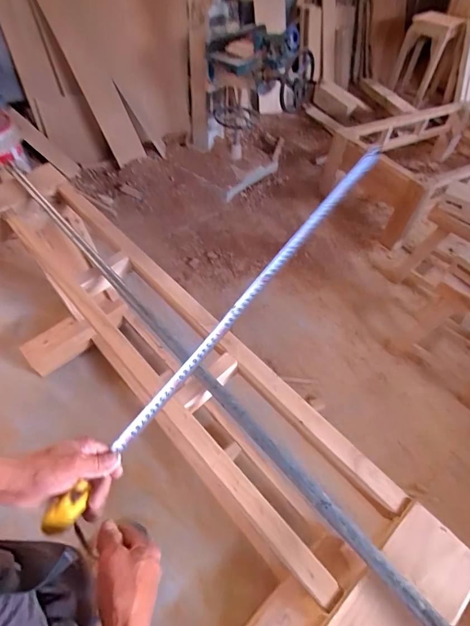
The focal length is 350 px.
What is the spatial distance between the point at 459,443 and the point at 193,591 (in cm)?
118.4

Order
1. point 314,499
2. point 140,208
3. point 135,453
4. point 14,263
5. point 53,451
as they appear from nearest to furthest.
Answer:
point 53,451 < point 314,499 < point 135,453 < point 14,263 < point 140,208

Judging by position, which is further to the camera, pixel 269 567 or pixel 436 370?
pixel 436 370

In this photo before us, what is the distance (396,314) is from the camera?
1945mm

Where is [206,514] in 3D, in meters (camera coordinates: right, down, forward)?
(-0.093, 0.664, 1.150)

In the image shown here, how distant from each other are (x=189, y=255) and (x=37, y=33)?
5.277 ft

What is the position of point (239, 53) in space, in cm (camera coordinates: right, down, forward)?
(3.1, -166.9, 224.4)

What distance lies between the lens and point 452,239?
2.338m

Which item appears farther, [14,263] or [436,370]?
[14,263]

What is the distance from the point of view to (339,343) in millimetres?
1759

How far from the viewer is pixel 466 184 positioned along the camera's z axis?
226.7 cm

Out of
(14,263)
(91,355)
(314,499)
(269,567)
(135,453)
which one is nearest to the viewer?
(314,499)

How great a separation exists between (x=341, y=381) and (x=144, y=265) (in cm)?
115.6

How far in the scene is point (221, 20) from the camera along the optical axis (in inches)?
84.89

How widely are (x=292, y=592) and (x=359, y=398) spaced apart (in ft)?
2.783

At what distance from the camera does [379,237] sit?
2.339 m

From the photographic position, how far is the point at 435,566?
49.4cm

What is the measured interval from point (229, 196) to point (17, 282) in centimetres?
155.6

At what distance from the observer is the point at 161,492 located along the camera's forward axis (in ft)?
3.899

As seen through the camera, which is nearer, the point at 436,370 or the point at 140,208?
the point at 436,370

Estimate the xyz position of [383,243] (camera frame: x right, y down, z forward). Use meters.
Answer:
(1.018, -0.476, 2.386)

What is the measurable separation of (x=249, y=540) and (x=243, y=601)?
0.150 m

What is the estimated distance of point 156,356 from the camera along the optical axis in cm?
150.0
